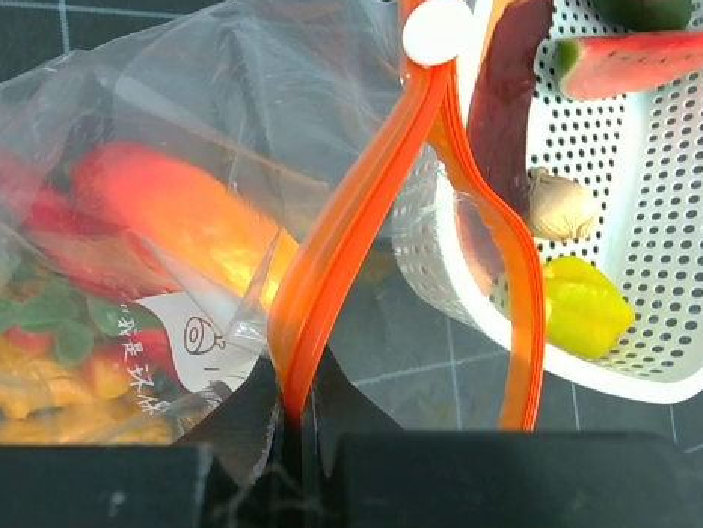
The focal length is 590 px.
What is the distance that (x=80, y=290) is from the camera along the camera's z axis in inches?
9.91

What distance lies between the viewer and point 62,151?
0.851ft

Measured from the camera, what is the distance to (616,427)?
0.45 metres

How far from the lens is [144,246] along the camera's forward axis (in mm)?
249

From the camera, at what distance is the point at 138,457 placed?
0.108 feet

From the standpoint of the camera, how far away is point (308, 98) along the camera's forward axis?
0.32 m

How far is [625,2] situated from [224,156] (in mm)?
323

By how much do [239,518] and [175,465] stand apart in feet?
0.05

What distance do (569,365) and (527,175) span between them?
6.26 inches

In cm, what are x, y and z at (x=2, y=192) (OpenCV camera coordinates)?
(-15.5, -3.2, 25.2)

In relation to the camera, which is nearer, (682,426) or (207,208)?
(207,208)

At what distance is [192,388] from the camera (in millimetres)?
262

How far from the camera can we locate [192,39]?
0.995ft

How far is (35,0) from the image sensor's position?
0.28 metres

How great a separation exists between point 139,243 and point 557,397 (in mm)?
311

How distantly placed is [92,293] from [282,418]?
0.623 feet

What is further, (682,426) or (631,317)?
(682,426)

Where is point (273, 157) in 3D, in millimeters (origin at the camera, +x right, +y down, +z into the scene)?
(-40, -54, 298)

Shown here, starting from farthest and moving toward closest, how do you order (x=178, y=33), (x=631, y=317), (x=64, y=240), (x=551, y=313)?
1. (x=631, y=317)
2. (x=551, y=313)
3. (x=178, y=33)
4. (x=64, y=240)

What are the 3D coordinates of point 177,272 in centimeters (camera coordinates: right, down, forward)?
(-7.5, 0.4, 25.1)

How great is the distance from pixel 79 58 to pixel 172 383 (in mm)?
169

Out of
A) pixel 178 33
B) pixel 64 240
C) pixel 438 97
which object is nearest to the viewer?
pixel 438 97

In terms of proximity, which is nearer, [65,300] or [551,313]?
[65,300]
